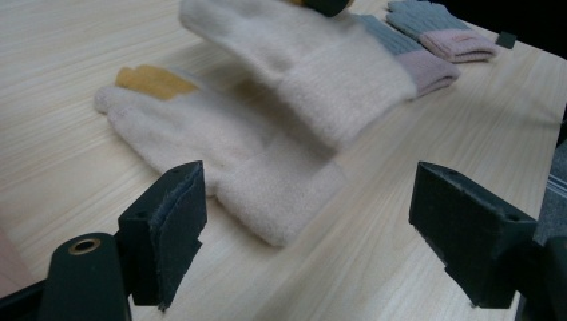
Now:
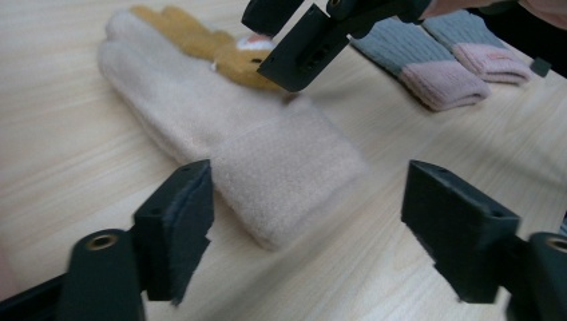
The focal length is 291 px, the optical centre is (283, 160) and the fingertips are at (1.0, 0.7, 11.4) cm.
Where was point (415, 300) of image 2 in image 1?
[418, 273]
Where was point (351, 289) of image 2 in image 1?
[357, 274]
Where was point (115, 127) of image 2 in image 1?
[121, 165]
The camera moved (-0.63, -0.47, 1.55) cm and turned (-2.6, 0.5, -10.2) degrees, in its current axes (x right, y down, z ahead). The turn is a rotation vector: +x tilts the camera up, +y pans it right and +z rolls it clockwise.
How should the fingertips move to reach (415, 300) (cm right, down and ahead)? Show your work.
Same point in image 1: (418, 273)
Lens distortion: small
Without the rotation = (418, 273) rotated by (2.6, -0.5, 10.2) degrees = (392, 279)
Disparity in x = 392 - 415 = -23 px
Pixels from centre = 392 - 283 = 109 px
Depth = (focal length * move right - pixels from centre * move ahead) / disparity = (291 * (-0.63) - 109 * 1.55) / (-23) = (-183.33 - 168.95) / (-23) = -352.28 / (-23) = 15.3 cm
Right of the camera = (x - centre x) * depth / focal length = (415 - 283) * 15.3 / 291 = 6.9 cm
Down from the camera = (y - centre y) * depth / focal length = (300 - 160) * 15.3 / 291 = 7.4 cm
Offset = (right, down, depth) - fingertips = (6.9, 7.4, 15.3) - (1.0, 0.7, 11.4) = (5.9, 6.7, 3.9) cm
Would the fingertips close on that exact spot? no
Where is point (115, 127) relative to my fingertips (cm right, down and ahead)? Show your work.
Same point in image 1: (121, 165)
Lens distortion: small
Without the rotation = (121, 165) rotated by (2.6, -0.5, 10.2) degrees = (120, 123)
Disparity in x = 120 - 115 = 5 px, too small to triangulate
Depth: about 17.5 cm
Right of the camera = (x - centre x) * depth / focal length = (115 - 283) * 17.5 / 291 = -10.1 cm
Down from the camera = (y - centre y) * depth / focal length = (127 - 160) * 17.5 / 291 = -2.0 cm
Offset = (right, down, depth) - fingertips = (-10.1, -2.0, 17.5) - (1.0, 0.7, 11.4) = (-11.1, -2.7, 6.1) cm
Would the fingertips close on that exact spot? no
